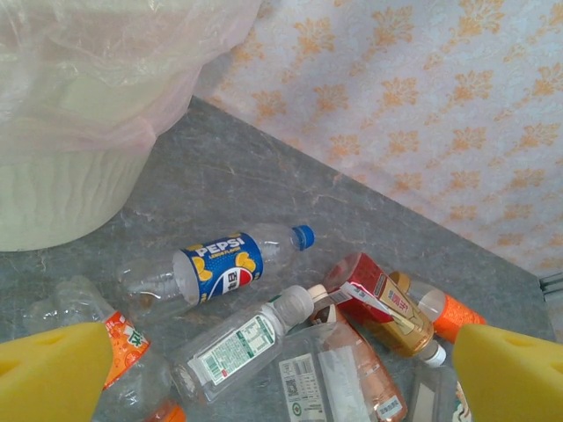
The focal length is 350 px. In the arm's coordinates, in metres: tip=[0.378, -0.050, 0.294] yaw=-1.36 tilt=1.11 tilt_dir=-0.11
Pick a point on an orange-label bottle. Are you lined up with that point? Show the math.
Orange-label bottle: pixel (129, 345)
Where the gripper would land if lowered vertically: (126, 397)
Offset right in the image ≈ -0.007 m
Offset up in the image ≈ 0.037 m
Image right, in the arm's axes = (cos(yaw), sin(yaw)) = (cos(-1.36), sin(-1.36)) = (0.209, -0.978)
Image up, in the arm's axes = (-sin(yaw), cos(yaw)) = (0.978, 0.209)
Move = offset right × image right + offset up × image up = -0.007 × (0.209, -0.978) + 0.037 × (0.978, 0.209) = (0.035, 0.015) m
New position = tip + move = (0.378, -0.050) + (0.035, 0.015) = (0.413, -0.035) m
Length of the move = √(0.035² + 0.015²) = 0.038 m
Lined up (within 0.02 m)? 0.038 ≥ 0.02, so no
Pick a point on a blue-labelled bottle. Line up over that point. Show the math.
Blue-labelled bottle: pixel (163, 286)
Where the gripper would land if lowered vertically: (126, 397)
Offset right in the image ≈ 0.011 m
Offset up in the image ≈ 0.090 m
Image right, in the arm's axes = (cos(yaw), sin(yaw)) = (cos(-1.36), sin(-1.36)) = (0.209, -0.978)
Image up, in the arm's axes = (-sin(yaw), cos(yaw)) = (0.978, 0.209)
Move = offset right × image right + offset up × image up = 0.011 × (0.209, -0.978) + 0.090 × (0.978, 0.209) = (0.090, 0.008) m
New position = tip + move = (0.378, -0.050) + (0.090, 0.008) = (0.468, -0.042) m
Length of the move = √(0.090² + 0.008²) = 0.090 m
Lined up before moving (within 0.02 m)? 0.090 ≥ 0.02, so no
